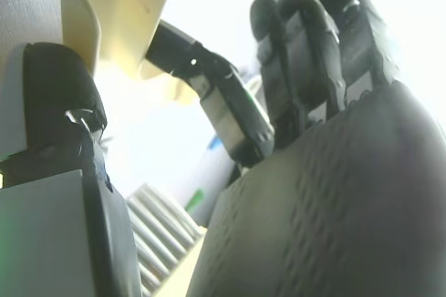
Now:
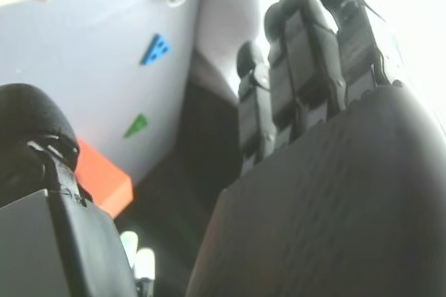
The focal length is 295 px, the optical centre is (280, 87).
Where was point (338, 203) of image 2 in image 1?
on the gripper
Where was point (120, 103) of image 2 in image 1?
[178, 193]
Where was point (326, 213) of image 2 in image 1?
on the gripper
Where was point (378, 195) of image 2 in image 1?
on the gripper
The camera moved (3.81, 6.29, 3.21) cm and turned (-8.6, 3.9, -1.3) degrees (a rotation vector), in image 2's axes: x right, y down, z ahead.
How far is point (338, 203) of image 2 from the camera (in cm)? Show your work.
In image 1: it moves with the camera, so can't triangulate
Depth ≈ 6.3 cm
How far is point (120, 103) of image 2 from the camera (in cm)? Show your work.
In image 1: (178, 193)
Lens distortion: small
Without the rotation = (178, 193) rotated by (8.6, -3.9, 1.3) degrees = (158, 145)
Shift in y = 145 − 103 = 42 px
Pixels from centre = 145 − 87 = 58 px
Depth = (focal length × move down − pixels from centre × move ahead) ÷ shift = (295 × 6.29 − 58 × 3.21) ÷ 42 = (1855.55 − 186.18) ÷ 42 = 1669.37 ÷ 42 = 39.7 cm
